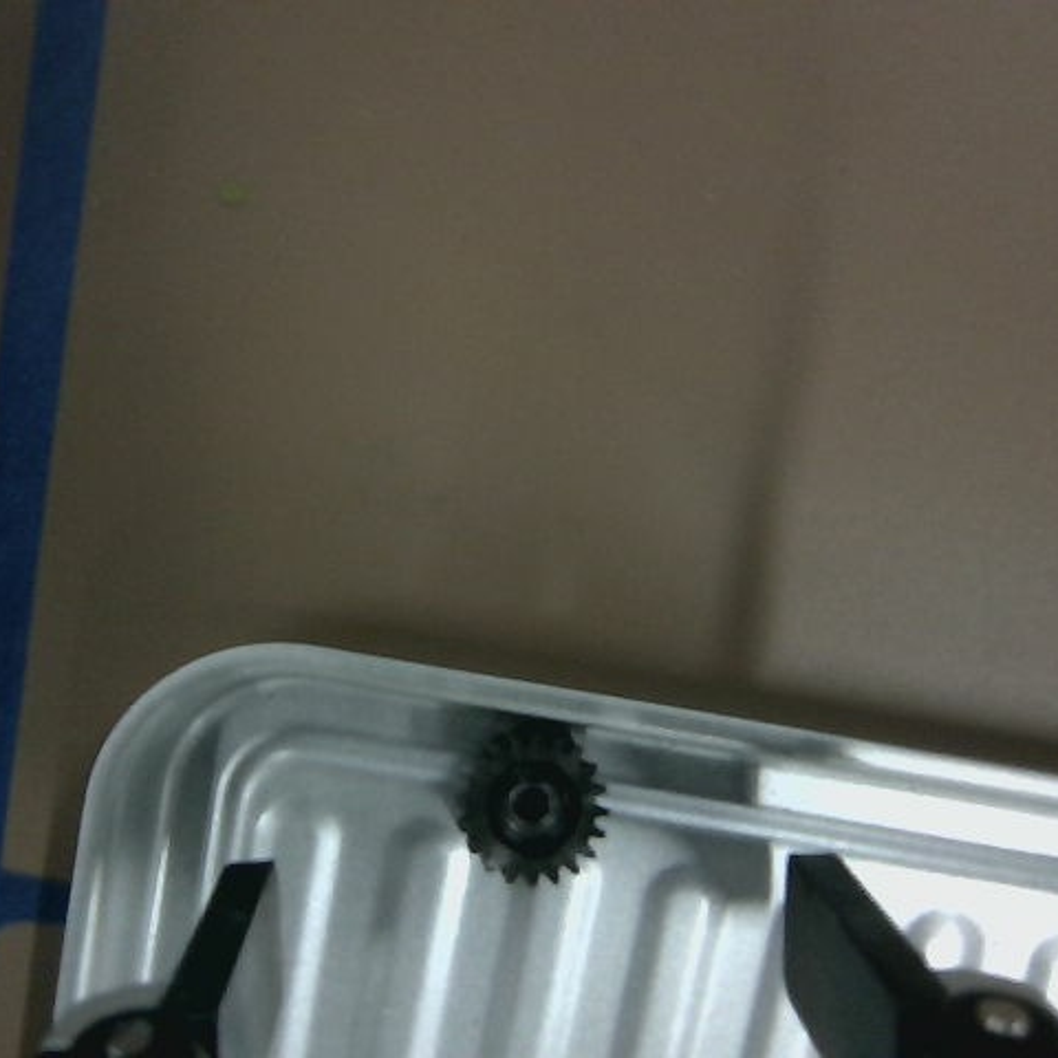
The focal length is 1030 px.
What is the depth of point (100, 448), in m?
0.154
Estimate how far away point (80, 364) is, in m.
0.153
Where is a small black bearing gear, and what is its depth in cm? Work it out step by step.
Position in the image: (527, 821)
Endpoints: (488, 744), (576, 871)
Size in the image = √((576 − 488)² + (871 − 744)²) = 155 px
Physical size ≈ 2.2 cm
Distance from the camera = focal length × physical size / size in the image = 1030 × 2.2 / 155 = 14.6 cm
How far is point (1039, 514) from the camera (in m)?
0.153
